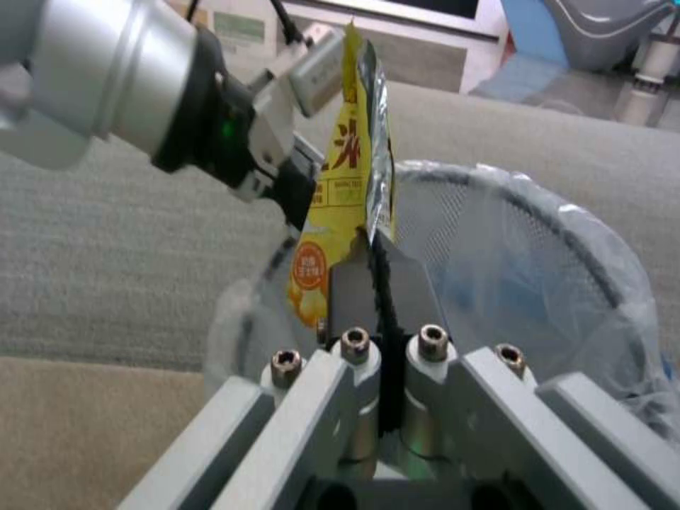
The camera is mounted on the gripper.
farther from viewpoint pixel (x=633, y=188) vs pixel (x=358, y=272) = pixel (x=633, y=188)
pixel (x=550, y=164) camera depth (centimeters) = 148
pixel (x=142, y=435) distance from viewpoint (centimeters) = 46
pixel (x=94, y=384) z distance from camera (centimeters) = 50
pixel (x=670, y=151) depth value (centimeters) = 199
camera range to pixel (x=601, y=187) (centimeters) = 140
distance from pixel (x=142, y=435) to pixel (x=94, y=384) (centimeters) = 11
